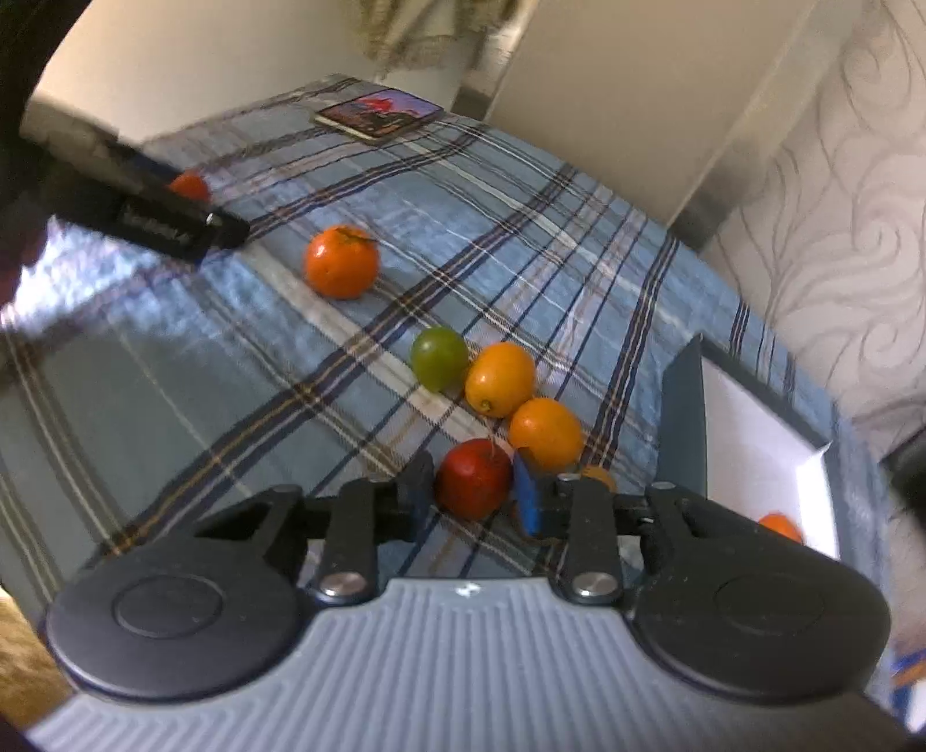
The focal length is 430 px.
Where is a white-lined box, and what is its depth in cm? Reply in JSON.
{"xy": [683, 417], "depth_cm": 21.8}
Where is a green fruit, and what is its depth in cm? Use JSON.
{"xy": [439, 357], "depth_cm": 19.5}
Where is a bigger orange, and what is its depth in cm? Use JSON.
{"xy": [342, 260], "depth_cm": 20.0}
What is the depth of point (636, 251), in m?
0.381
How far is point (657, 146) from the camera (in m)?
0.442
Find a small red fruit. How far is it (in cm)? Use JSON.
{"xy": [475, 476], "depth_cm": 15.4}
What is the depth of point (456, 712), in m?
0.034
